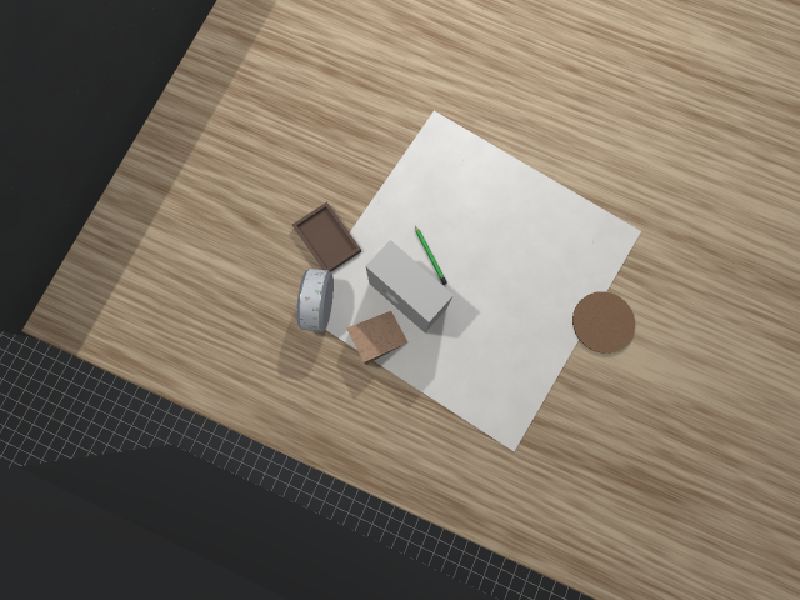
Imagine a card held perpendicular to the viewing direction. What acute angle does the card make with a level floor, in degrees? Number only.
12

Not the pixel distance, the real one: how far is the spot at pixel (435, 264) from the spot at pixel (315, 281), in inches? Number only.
7.3

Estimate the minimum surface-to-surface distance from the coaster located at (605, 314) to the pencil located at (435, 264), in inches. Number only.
7.4

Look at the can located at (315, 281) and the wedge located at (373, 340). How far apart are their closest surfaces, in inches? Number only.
1.2

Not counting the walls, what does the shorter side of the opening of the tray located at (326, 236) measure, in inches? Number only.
2.1

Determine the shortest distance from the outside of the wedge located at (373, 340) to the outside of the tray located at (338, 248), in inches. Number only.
3.6

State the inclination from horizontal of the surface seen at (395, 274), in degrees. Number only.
0

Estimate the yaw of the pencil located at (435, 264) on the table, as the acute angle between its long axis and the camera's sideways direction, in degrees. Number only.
64

